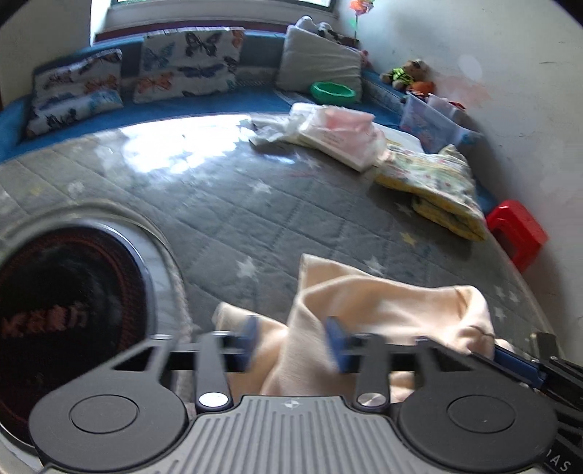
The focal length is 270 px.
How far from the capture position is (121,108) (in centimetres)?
109.7

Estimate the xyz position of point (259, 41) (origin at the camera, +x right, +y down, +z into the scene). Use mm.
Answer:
(-217, -1372, 1314)

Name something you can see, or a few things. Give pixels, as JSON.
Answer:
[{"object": "dark round cooktop", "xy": [62, 310]}]

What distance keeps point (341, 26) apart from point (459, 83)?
1.363 metres

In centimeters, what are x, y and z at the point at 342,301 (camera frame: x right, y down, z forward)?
(3.4, 3.1, 18.2)

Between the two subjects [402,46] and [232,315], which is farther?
[402,46]

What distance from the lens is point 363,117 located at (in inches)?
13.41

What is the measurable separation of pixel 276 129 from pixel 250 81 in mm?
1437

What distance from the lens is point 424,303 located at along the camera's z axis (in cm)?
19.7

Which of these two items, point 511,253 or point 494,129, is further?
point 494,129

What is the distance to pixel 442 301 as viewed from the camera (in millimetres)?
195

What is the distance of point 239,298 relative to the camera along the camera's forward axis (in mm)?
220

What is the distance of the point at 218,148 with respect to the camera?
1.168ft

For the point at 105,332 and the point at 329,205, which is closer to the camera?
the point at 105,332

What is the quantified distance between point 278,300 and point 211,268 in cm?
6.5

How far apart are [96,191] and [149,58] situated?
1456 millimetres

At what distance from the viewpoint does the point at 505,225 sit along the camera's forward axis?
92.9 centimetres

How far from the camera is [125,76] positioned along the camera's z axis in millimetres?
1098
